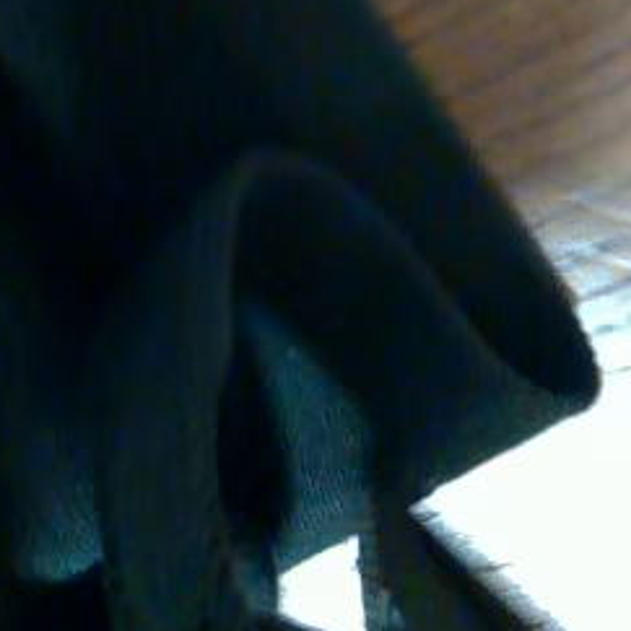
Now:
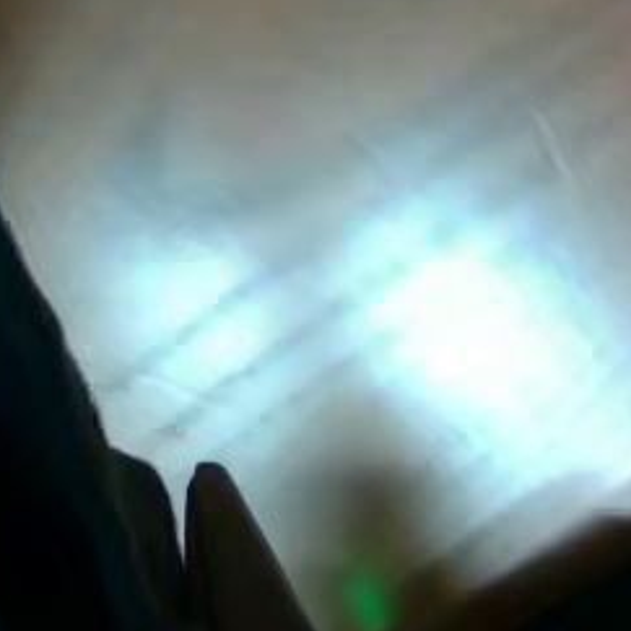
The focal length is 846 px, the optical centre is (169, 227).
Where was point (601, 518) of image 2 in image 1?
out of view
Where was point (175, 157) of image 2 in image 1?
out of view
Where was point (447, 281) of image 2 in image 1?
out of view
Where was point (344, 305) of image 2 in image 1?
out of view
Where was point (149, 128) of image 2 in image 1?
out of view
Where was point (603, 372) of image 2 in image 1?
out of view
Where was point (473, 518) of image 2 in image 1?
out of view
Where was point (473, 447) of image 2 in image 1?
out of view
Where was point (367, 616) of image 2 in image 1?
out of view
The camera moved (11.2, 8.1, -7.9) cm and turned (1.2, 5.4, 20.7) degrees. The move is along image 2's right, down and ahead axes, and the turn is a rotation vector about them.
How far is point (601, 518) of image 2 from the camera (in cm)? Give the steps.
In image 1: out of view, so can't triangulate
Estimated depth ≈ 25.2 cm
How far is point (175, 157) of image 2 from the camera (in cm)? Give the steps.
In image 1: out of view, so can't triangulate
Estimated depth ≈ 20.6 cm
